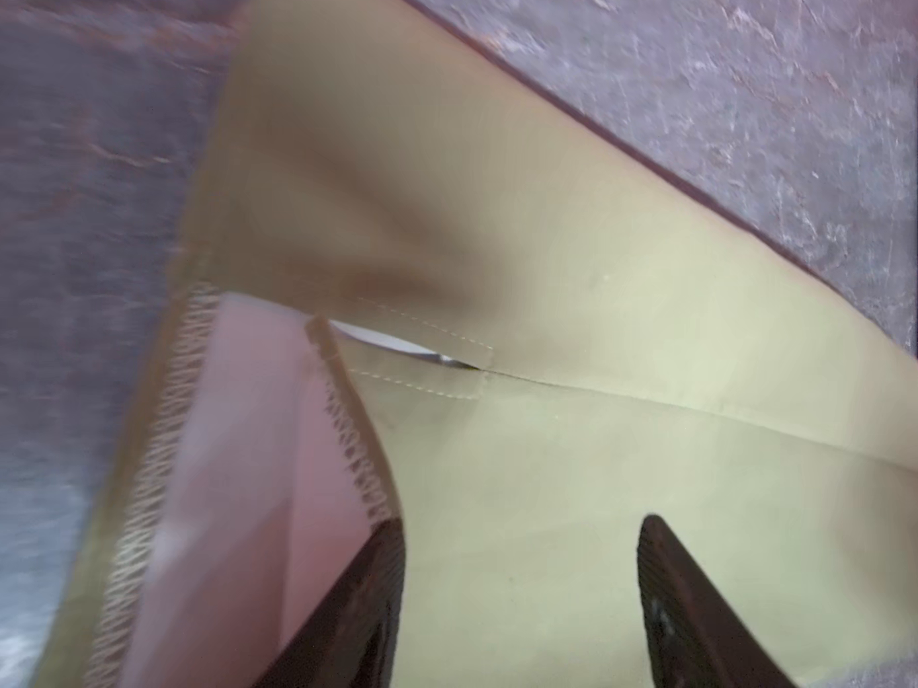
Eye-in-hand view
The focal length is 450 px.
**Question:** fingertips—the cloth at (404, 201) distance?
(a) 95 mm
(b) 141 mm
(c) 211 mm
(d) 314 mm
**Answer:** (a) 95 mm

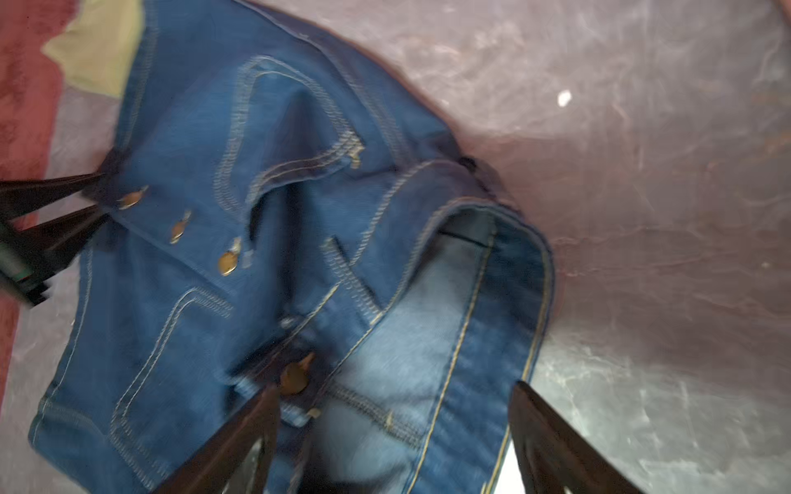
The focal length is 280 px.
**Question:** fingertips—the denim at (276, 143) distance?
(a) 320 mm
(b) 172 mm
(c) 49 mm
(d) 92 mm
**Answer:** (b) 172 mm

